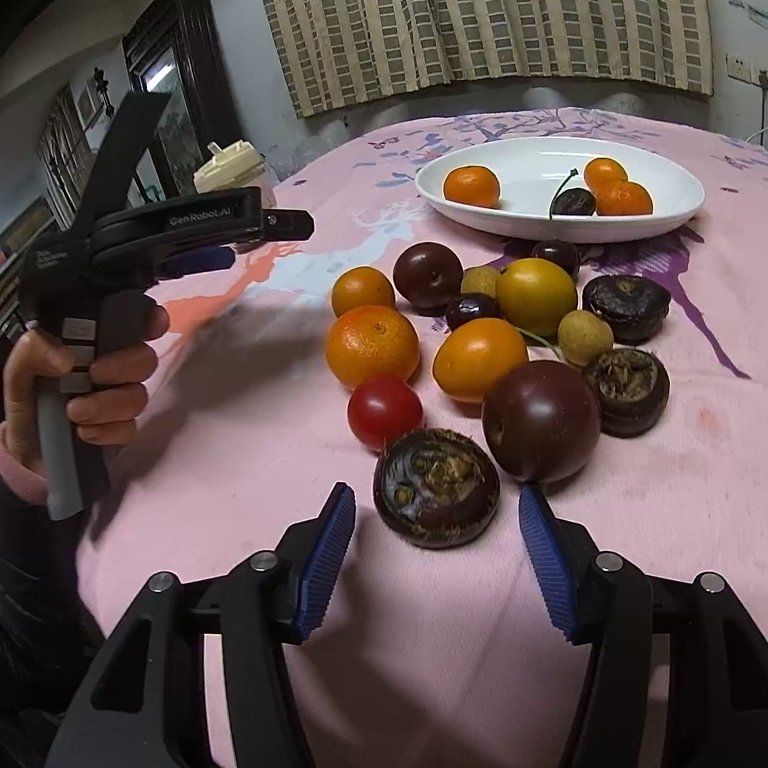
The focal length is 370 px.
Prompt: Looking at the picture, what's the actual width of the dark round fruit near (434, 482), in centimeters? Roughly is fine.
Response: The dark round fruit near (434, 482): about 4 centimeters.

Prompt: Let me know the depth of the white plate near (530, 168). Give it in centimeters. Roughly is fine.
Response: It's 33 centimeters away.

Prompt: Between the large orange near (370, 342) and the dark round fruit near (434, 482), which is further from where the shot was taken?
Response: The large orange, by depth.

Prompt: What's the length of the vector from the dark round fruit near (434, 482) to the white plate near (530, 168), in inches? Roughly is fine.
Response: Approximately 14 inches.

